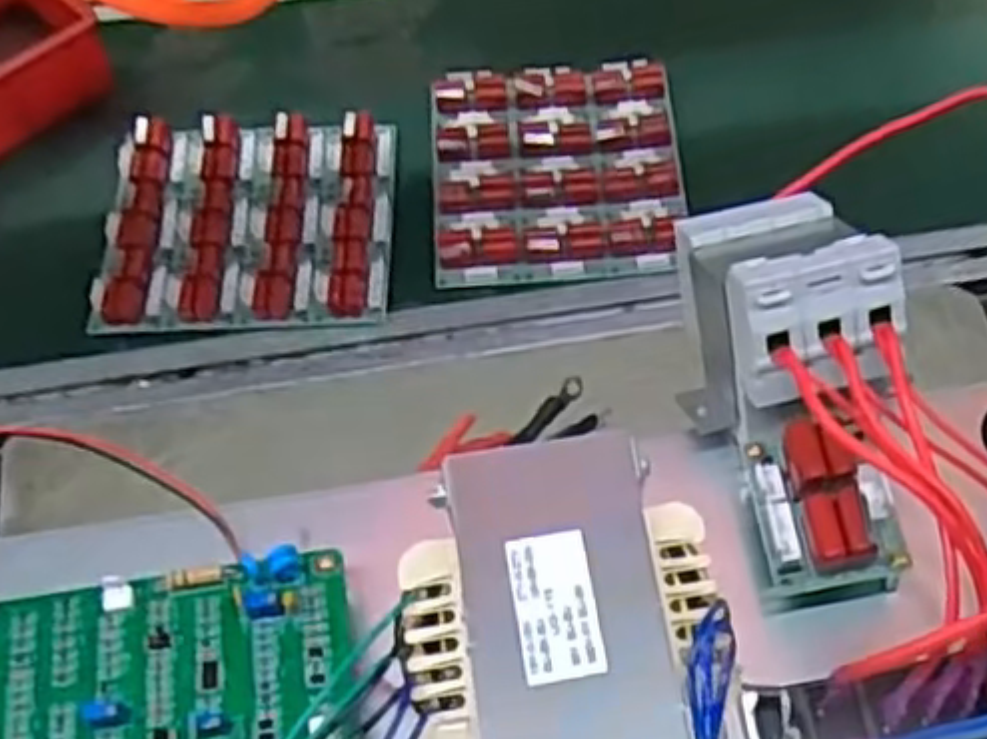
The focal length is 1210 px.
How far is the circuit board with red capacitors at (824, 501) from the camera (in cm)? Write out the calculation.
Edge pixels: (803, 415), (835, 602)
True size ~ 6.3 cm
Apparent size = sqrt((835 - 803)**2 + (602 - 415)**2) = 190 px
Depth = focal length * true size / apparent size = 1210 * 6.3 / 190 = 40.1 cm
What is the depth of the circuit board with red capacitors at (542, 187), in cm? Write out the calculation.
Edge pixels: (432, 173), (682, 173)
True size ~ 16.9 cm
Apparent size = 682 - 432 = 250 px
Depth = focal length * true size / apparent size = 1210 * 16.9 / 250 = 81.8 cm
